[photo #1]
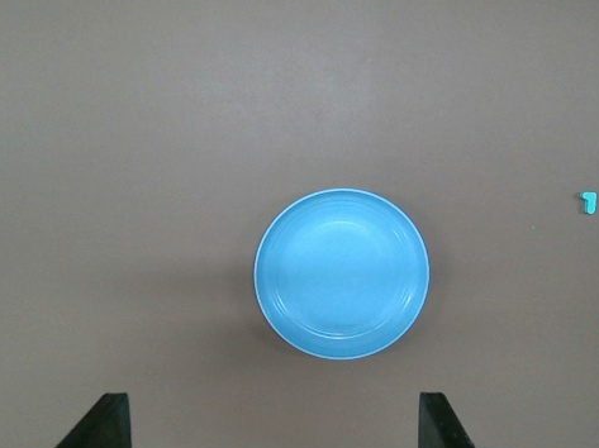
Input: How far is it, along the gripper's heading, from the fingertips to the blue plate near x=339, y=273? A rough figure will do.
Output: 41 cm
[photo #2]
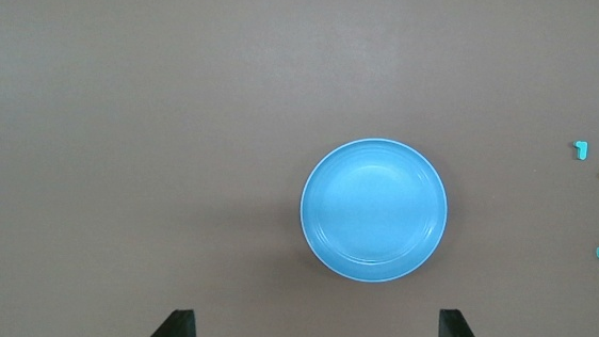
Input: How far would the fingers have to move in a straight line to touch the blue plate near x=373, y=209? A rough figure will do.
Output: 41 cm
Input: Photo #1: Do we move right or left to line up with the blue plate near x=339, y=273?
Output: Right
